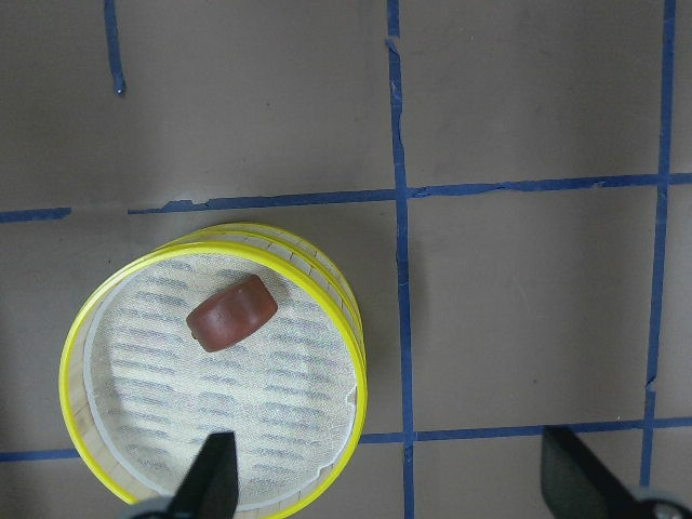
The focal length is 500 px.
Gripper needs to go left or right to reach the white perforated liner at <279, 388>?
Left.
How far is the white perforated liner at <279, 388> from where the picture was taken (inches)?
Approximately 15.7 inches.
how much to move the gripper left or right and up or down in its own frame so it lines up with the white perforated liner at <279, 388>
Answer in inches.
Left 2.6 inches and down 2.8 inches.
